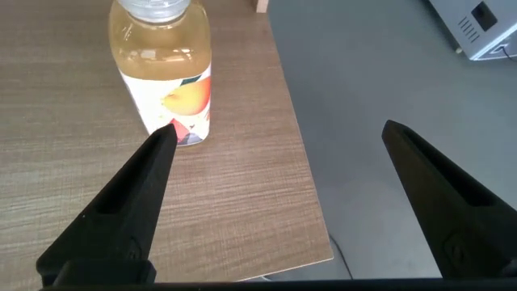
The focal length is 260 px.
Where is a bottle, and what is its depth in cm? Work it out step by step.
Position in the image: (158, 28)
Endpoints: (120, 72), (210, 72)
Span in pixels = 210 − 120 = 90 px
True span ≈ 5.5 cm
Distance = focal length × true span ÷ span in pixels = 260 × 5.5 ÷ 90 = 15.9 cm
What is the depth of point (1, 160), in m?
0.24
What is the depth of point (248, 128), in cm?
30.3
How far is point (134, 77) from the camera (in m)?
0.16
